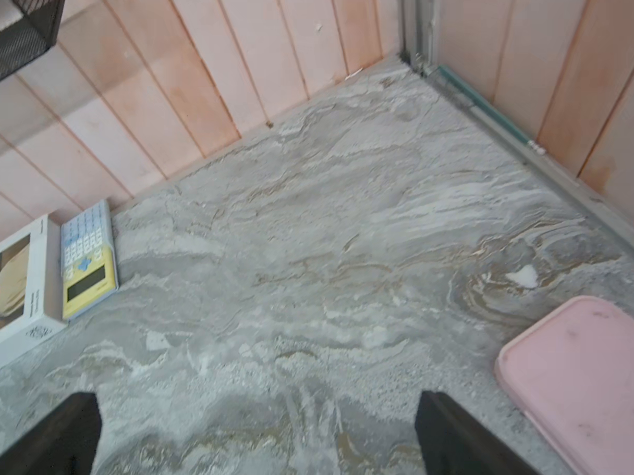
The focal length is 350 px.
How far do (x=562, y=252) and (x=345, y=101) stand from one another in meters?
0.31

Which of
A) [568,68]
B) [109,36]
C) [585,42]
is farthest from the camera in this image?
[109,36]

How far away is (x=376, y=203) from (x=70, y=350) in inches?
16.08

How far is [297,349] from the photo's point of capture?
348 mm

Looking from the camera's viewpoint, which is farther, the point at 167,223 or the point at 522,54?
the point at 167,223

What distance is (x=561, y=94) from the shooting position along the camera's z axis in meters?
0.36

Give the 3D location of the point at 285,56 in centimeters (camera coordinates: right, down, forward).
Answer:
(-4.6, -23.1, 46.0)

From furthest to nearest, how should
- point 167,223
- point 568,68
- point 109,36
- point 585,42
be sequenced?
1. point 167,223
2. point 109,36
3. point 568,68
4. point 585,42

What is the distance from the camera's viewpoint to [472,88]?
45.4cm

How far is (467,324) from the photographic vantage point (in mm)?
329

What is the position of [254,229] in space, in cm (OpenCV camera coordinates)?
(-8.1, -1.0, 43.0)

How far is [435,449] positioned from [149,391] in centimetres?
34.4

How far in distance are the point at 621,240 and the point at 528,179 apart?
0.272ft

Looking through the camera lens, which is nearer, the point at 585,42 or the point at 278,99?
the point at 585,42

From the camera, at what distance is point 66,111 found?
40.2 centimetres

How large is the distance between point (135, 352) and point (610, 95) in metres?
0.50

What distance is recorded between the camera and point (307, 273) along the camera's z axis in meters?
0.39

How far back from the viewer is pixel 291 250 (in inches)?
15.91

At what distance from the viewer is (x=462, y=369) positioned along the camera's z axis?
0.31 meters

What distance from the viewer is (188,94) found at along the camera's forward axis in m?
0.45

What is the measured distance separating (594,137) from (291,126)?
333 millimetres

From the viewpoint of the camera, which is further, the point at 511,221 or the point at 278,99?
the point at 278,99

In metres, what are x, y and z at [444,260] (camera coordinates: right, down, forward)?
(0.117, 0.019, 0.361)
